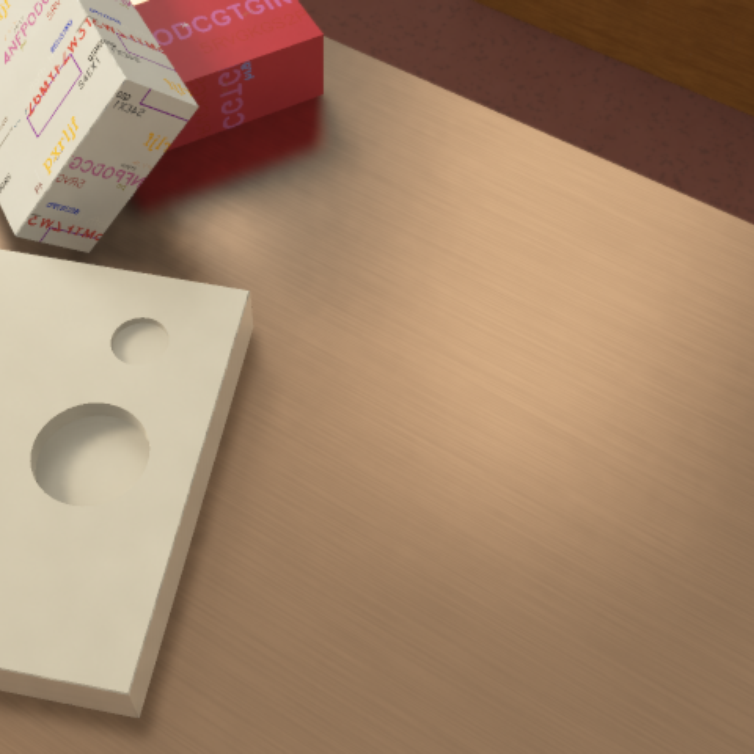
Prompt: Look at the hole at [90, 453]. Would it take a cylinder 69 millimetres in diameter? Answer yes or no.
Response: No

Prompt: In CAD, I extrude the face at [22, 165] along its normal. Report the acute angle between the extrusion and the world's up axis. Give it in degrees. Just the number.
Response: 46

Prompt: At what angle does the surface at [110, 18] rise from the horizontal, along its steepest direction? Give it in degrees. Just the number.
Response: 44

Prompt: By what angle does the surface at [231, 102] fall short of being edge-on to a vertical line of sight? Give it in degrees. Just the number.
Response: 0

